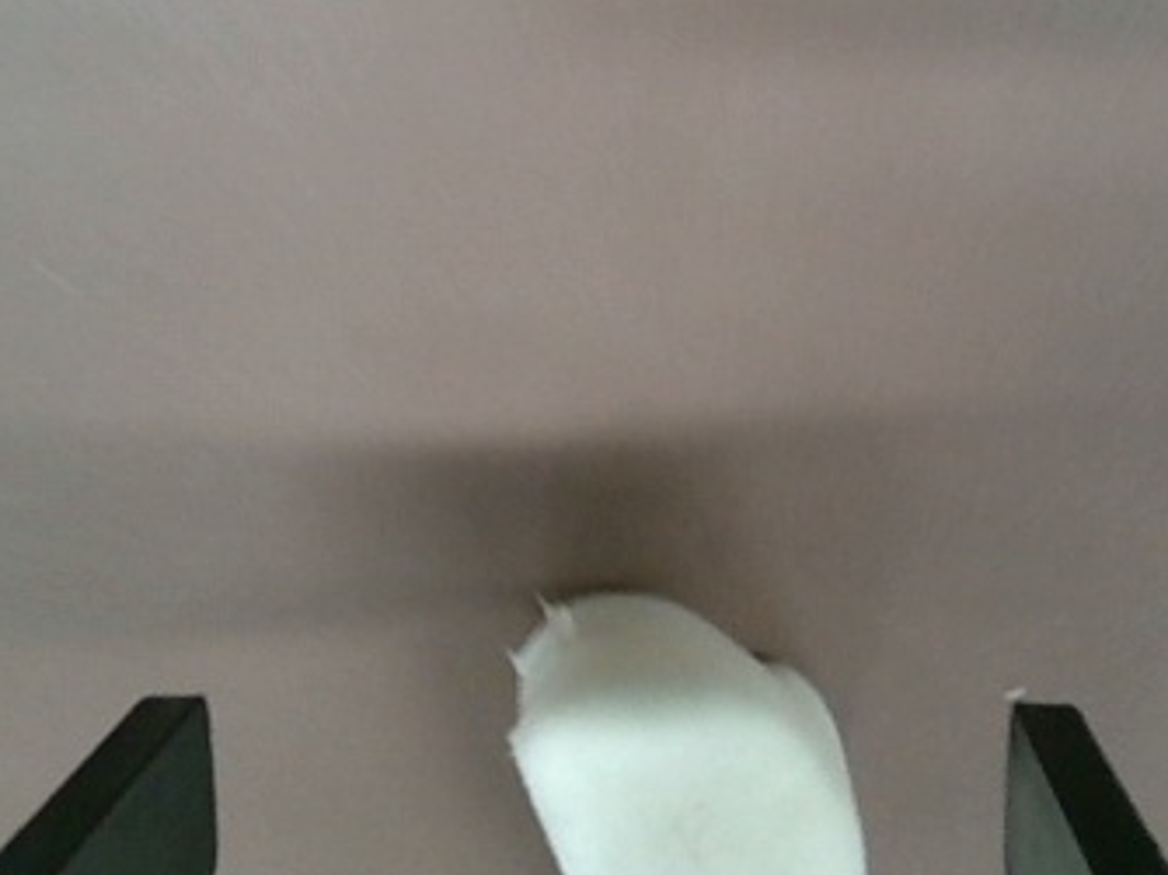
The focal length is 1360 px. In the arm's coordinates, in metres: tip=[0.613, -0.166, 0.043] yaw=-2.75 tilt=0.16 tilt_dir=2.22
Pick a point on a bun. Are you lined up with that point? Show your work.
Bun: at (692, 803)
Going straight down, the gripper lands at: (612, 687)
Error right in the image ≈ 0.011 m
Error up in the image ≈ -0.014 m
Image right, in the arm's axes = (cos(yaw), sin(yaw)) = (cos(-2.75), sin(-2.75)) = (-0.924, -0.382)
Image up, in the arm's axes = (-sin(yaw), cos(yaw)) = (0.382, -0.924)
Move = error right × image right + error up × image up = 0.011 × (-0.924, -0.382) + (-0.014) × (0.382, -0.924) = (-0.016, 0.009) m
New position = tip + move = (0.613, -0.166) + (-0.016, 0.009) = (0.597, -0.157) m
Length of the move = √((-0.016)² + 0.009²) = 0.018 m
Lined up (within 0.02 m)? 0.018 < 0.02, so yes
